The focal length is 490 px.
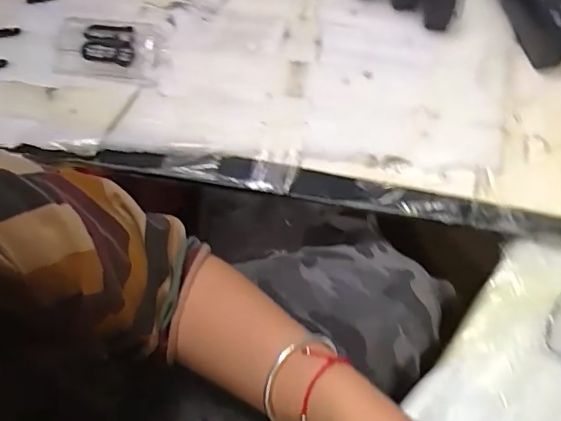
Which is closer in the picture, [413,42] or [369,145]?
[369,145]

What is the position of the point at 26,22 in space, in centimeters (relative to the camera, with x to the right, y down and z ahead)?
(-25.5, -18.9, 49.1)

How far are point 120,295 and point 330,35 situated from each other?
0.330 metres

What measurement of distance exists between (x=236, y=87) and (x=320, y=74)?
0.258 ft

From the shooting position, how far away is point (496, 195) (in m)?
0.402

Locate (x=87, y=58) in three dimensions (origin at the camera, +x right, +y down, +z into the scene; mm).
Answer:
(-181, -142, 457)

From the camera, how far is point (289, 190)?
40.7 cm

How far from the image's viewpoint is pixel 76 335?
0.275 m

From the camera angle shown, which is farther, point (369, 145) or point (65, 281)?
point (369, 145)

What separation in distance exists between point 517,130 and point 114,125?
13.92 inches

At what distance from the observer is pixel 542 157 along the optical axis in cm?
42.3

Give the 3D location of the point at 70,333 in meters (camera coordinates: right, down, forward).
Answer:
(-0.116, 0.068, 0.269)

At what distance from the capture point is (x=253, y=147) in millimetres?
419

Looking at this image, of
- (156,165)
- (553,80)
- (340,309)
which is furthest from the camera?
(553,80)

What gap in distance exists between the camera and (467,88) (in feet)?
1.488

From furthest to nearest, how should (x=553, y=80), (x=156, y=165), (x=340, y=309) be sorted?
(x=553, y=80) → (x=156, y=165) → (x=340, y=309)

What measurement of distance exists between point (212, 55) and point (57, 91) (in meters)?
0.148

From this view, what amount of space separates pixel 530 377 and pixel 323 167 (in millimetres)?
220

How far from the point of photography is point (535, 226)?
1.280 ft

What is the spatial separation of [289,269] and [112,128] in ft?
0.637

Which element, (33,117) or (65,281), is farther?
(33,117)

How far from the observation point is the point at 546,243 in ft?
1.264

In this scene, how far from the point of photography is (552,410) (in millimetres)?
327
